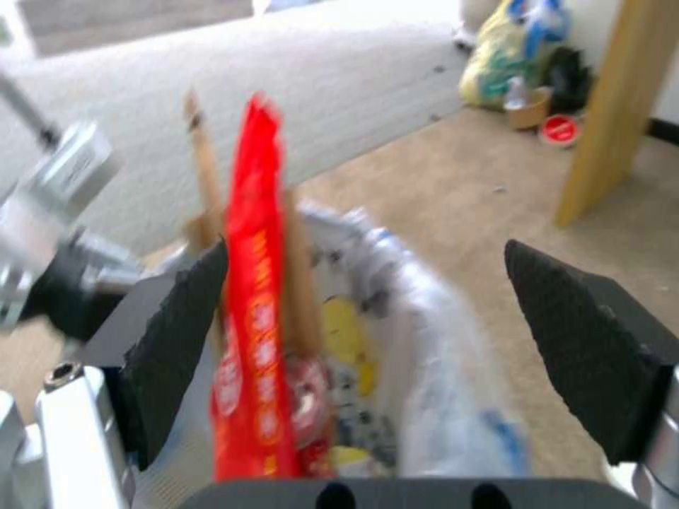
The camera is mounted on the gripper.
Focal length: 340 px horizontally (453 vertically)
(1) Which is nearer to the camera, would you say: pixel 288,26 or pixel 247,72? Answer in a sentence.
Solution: Pixel 247,72 is nearer the lens.
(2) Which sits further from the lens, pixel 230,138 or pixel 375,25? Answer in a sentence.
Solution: That would be pixel 375,25.
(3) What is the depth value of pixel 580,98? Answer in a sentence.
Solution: It's about 119 centimetres away.
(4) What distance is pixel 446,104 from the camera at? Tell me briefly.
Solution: Approximately 146 centimetres.
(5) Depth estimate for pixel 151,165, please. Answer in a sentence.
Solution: It's roughly 118 centimetres from the lens.
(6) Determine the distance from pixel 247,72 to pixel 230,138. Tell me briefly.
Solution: Around 68 centimetres.
